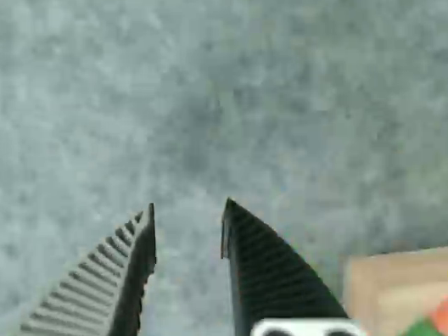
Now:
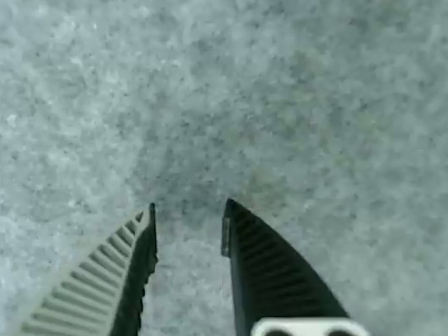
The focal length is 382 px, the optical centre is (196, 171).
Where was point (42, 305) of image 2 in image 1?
on the gripper
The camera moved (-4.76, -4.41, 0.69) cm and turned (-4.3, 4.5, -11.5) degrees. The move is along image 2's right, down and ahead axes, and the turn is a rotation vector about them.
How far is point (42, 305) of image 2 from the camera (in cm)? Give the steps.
In image 1: it moves with the camera, so can't triangulate
Depth by eye ≈ 8.5 cm
